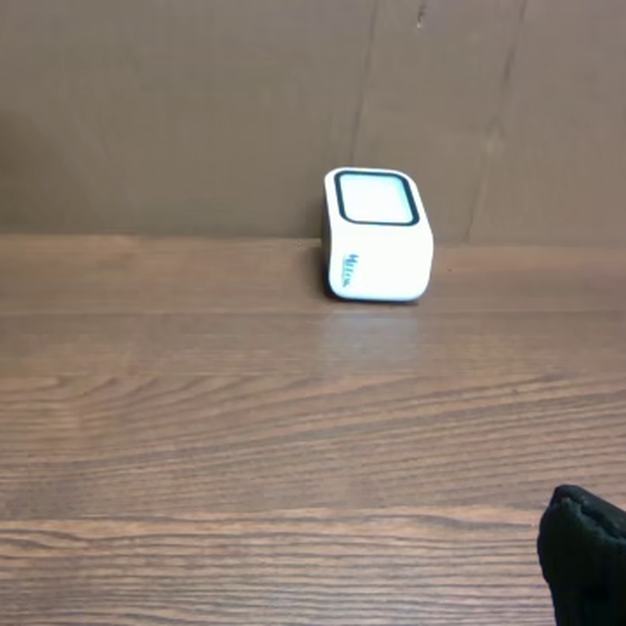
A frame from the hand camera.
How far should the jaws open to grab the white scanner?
around 9.4 cm

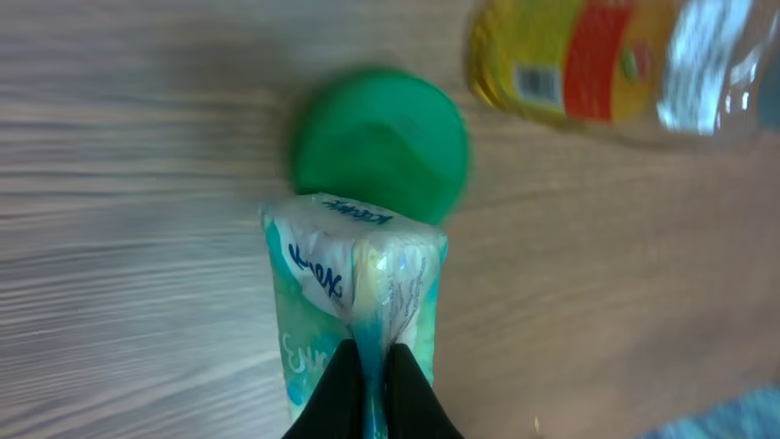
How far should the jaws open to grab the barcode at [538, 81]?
around 1.4 cm

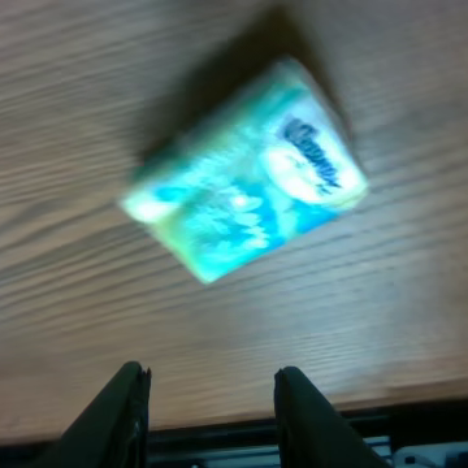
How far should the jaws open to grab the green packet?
around 4.9 cm

